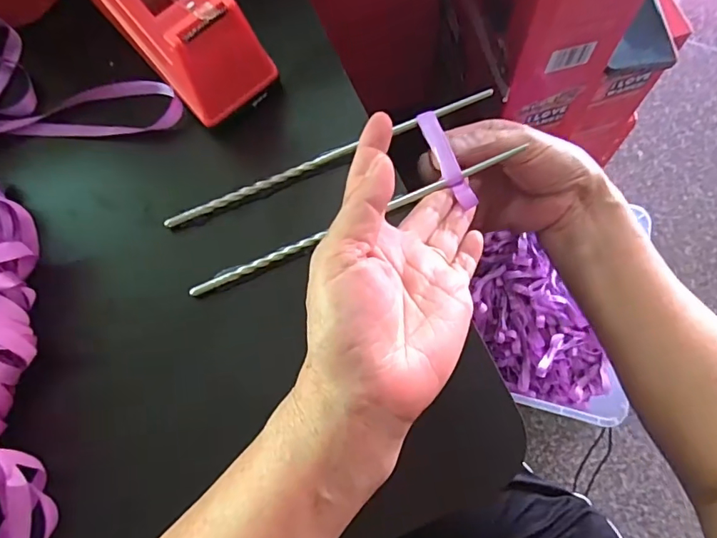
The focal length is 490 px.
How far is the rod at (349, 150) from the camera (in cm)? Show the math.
Edge pixels: (164, 227), (492, 90)
Actual span: about 22.7 cm
Span in the image = sqrt((492 - 164)^2 + (227 - 90)^2) = 355 px
Distance = focal length * actual span / span in the image = 490 * 22.7 / 355 = 31.3 cm
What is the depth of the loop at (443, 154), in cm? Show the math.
Edge pixels: (422, 113), (469, 208)
Actual span: about 6.6 cm
Span in the image = sqrt((469 - 422)^2 + (208 - 113)^2) = 106 px
Distance = focal length * actual span / span in the image = 490 * 6.6 / 106 = 30.5 cm
